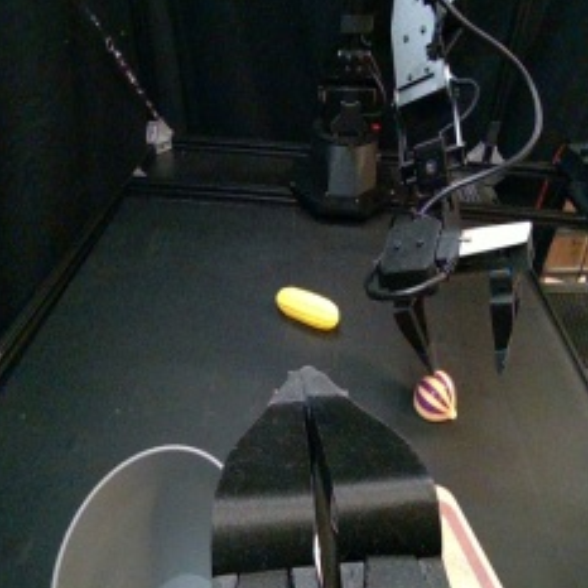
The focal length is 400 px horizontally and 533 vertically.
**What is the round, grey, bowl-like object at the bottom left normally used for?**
Holding things

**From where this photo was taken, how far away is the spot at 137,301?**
0.593 meters

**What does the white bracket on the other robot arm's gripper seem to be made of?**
Plastic or painted metal

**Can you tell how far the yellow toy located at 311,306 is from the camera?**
0.544 meters

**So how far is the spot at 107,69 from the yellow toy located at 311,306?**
0.561 meters

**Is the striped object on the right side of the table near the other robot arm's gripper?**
Yes, the striped object is right by one of that gripper's fingers.

